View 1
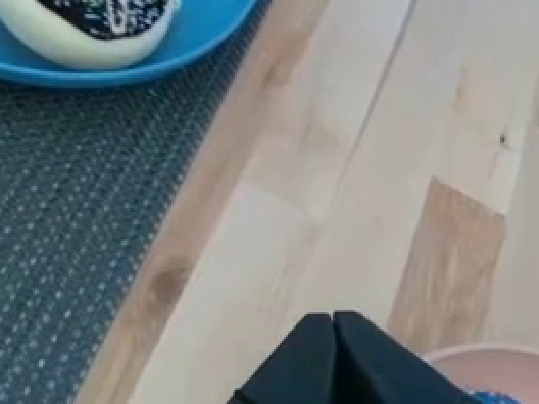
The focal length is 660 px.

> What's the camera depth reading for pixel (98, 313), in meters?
~0.252 meters
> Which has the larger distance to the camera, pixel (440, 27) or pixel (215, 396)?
pixel (440, 27)
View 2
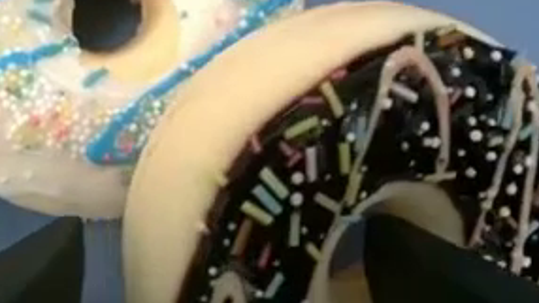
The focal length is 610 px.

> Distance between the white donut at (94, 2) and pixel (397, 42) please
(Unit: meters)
~0.062 meters
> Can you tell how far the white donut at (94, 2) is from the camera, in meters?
~0.119 meters
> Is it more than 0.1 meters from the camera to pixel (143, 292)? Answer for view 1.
yes
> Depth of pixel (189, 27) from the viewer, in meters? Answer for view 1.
~0.314 meters
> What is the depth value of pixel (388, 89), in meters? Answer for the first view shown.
~0.359 meters
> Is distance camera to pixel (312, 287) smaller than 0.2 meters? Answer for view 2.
yes
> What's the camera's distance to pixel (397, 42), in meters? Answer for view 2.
~0.089 meters
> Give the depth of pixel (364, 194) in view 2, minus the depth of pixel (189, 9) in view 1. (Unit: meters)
-0.232 meters
